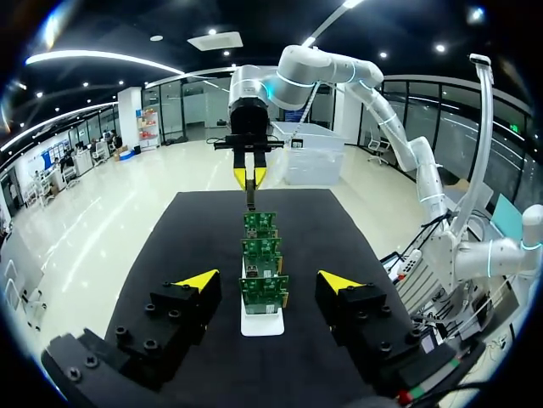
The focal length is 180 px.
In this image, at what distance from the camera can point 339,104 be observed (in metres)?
4.452

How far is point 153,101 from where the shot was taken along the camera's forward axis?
4.139m

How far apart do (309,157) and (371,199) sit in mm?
1124

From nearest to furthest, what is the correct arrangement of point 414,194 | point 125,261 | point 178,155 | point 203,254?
point 203,254 < point 125,261 < point 414,194 < point 178,155

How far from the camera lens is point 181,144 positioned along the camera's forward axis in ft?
16.334

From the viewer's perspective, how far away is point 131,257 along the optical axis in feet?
4.200

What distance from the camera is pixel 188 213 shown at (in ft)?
1.946

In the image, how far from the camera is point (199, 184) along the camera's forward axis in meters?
2.550

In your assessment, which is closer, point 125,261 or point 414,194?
point 125,261

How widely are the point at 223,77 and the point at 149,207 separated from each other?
15.082 ft

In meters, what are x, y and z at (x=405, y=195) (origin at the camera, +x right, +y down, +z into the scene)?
(2.390, -0.200, 2.596)

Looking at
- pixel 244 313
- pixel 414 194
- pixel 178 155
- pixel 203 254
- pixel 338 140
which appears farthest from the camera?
pixel 178 155

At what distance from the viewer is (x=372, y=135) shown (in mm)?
4007

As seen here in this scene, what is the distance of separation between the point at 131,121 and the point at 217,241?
20.505 ft

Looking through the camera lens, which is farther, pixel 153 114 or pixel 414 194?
pixel 153 114

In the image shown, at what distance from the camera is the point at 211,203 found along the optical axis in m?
0.659

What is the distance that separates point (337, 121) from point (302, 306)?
5555 mm

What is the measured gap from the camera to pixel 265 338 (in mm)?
263

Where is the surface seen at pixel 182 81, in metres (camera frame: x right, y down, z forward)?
(-2.864, -3.973, 4.072)

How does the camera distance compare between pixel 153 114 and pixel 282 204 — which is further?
pixel 153 114

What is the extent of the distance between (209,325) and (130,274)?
26.8 cm

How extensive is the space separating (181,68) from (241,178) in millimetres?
5778

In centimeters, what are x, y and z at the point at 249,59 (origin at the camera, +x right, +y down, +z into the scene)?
(-67.2, -407.5, 365.0)
